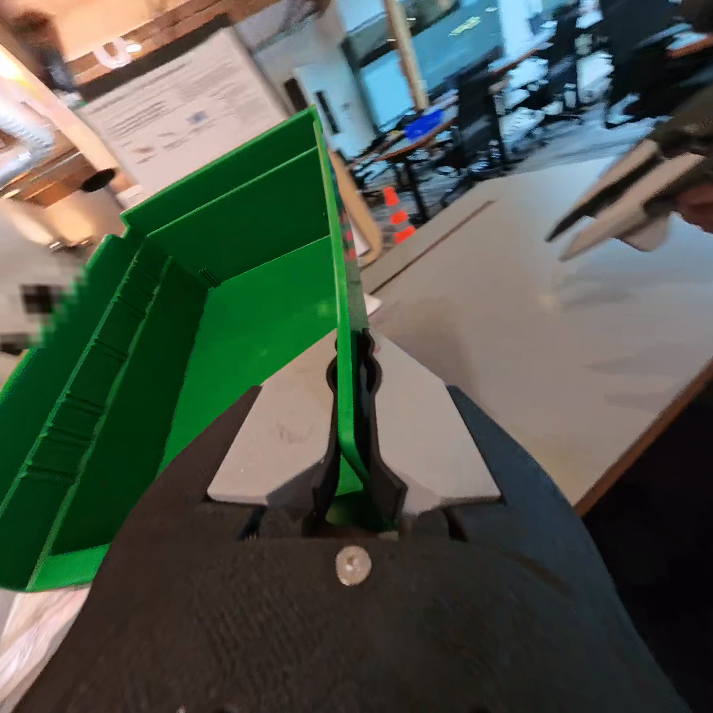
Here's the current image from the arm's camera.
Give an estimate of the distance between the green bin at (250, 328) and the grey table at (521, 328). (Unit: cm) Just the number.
38
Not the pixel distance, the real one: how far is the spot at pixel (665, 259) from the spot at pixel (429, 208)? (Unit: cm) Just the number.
369
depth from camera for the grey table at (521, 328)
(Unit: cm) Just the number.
44
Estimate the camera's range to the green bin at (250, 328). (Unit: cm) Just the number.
28
